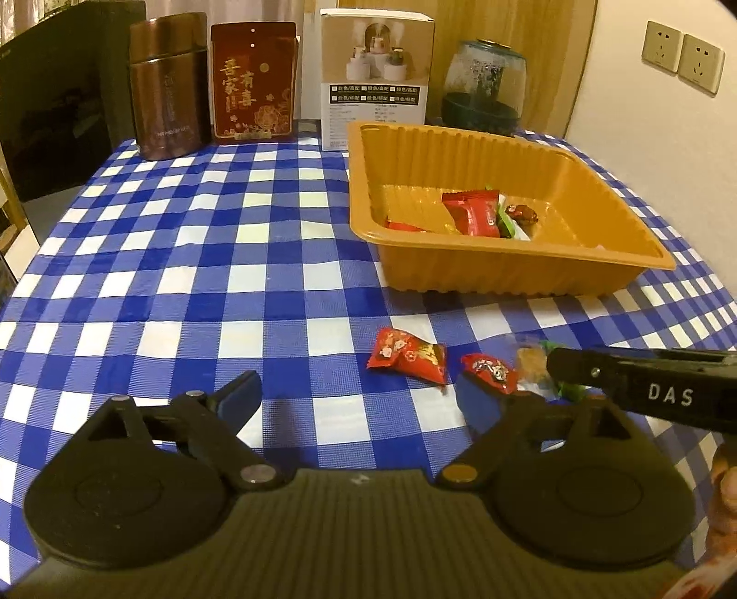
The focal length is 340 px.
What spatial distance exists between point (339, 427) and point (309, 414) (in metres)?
0.018

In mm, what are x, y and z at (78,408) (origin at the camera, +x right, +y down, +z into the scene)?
(-169, 71, 146)

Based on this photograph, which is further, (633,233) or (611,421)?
(633,233)

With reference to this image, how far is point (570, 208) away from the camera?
0.332 metres

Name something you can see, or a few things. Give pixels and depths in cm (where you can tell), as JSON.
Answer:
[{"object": "clear-and-green wrapped brown snack", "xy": [530, 364]}, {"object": "black cabinet", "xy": [60, 106]}, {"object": "red tin", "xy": [254, 81], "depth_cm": 36.1}, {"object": "orange plastic tray", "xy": [599, 258], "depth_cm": 18.8}, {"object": "brown canister", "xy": [168, 88], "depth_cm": 32.1}, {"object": "white box", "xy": [376, 76], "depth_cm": 35.5}]

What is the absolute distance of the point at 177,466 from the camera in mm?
56

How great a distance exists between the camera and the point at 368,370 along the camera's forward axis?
0.197m

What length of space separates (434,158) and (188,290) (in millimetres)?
272

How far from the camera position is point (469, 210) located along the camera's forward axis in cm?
25.9

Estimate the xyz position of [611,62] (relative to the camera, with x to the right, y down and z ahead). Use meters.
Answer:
(0.493, -0.444, 0.414)

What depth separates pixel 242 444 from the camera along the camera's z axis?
70 mm

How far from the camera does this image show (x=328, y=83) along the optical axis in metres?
0.358

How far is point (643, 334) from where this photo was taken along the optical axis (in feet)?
0.736

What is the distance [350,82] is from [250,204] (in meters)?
0.198

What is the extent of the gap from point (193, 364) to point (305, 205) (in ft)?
0.622

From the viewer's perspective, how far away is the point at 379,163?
342mm

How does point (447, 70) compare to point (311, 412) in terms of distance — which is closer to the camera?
point (311, 412)

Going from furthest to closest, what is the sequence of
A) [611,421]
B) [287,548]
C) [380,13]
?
[380,13] > [611,421] > [287,548]
